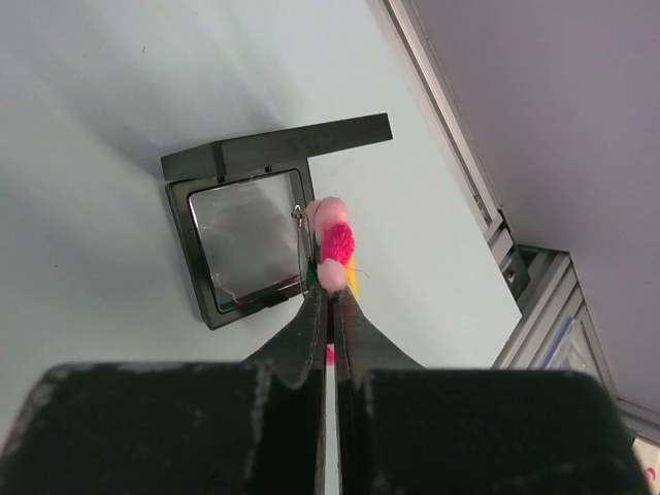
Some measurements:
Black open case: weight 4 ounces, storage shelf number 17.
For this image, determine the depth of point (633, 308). 39.8 centimeters
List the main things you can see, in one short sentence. There is a black gripper, a black open case with a clear window, some fuzzy pink balls, a white tabletop and metal framing.
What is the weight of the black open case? 4 ounces
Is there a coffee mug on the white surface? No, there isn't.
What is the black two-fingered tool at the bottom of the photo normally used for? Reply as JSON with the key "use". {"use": "gripping and picking up objects"}
